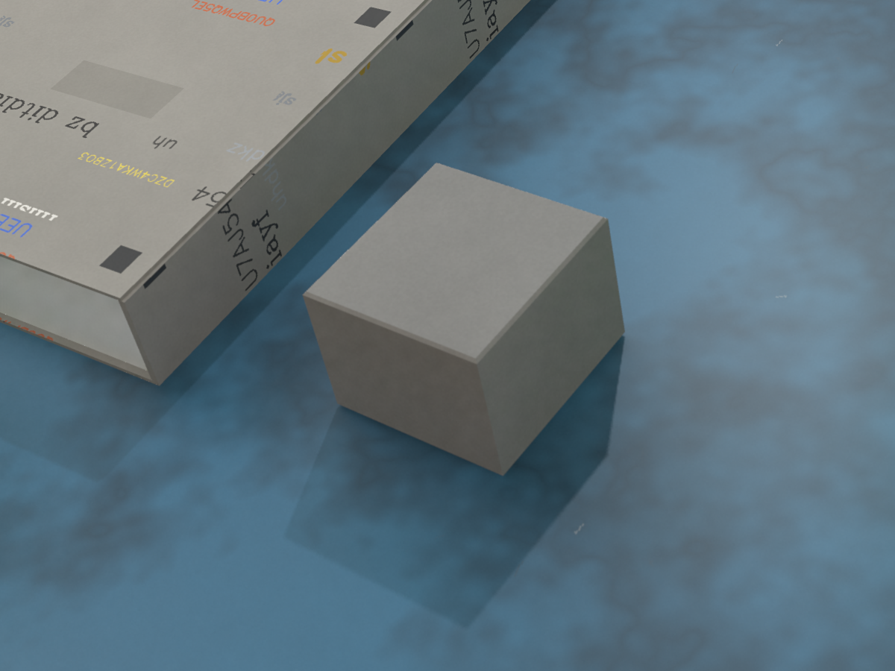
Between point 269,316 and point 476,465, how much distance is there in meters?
0.074

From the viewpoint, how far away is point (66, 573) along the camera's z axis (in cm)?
36.5

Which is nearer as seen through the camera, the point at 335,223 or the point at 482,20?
the point at 335,223

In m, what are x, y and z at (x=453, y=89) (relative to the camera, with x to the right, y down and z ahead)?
(0.002, -0.066, 0.464)

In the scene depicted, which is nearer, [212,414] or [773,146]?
[212,414]

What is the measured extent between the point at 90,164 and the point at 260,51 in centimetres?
5.4

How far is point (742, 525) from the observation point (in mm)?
342

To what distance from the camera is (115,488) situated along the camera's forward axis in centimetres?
38.0

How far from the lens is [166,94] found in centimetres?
43.7

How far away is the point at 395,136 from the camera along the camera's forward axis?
0.452 meters

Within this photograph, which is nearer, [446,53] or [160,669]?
[160,669]

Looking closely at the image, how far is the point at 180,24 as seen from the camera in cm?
46.0

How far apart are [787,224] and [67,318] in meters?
0.170

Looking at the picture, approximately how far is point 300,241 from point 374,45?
5.3cm

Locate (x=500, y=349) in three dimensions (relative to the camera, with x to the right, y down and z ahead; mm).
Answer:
(10, 3, 344)

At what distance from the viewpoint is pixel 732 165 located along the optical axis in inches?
16.58

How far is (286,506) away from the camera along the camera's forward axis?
367 mm

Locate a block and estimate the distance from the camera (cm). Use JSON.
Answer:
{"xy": [468, 314], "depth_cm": 34.9}
